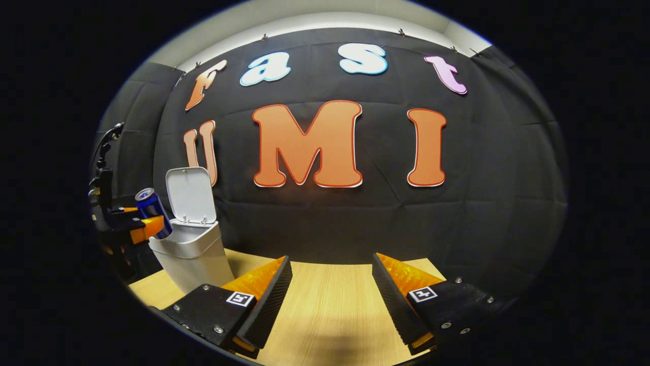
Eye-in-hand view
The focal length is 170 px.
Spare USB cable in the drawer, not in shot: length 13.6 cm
Q1. Quick one: depth of the wooden desktop at 330,310? Measure in cm.
A1. 34.6 centimetres

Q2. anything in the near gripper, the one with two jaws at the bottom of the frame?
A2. No, its jaws are open with nothing between them.

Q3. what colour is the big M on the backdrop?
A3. Orange

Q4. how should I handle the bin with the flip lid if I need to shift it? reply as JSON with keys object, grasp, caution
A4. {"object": "bin with flip lid", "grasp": "hold the body firmly from the sides, not by the raised lid", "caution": "keep it upright and move slowly so the lid doesn't swing shut or catch on the other arm"}

Q5. Let me know the depth of the spot at pixel 254,190. Measure in cm.
A5. 53.7 centimetres

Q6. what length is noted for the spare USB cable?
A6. 13.6 cm

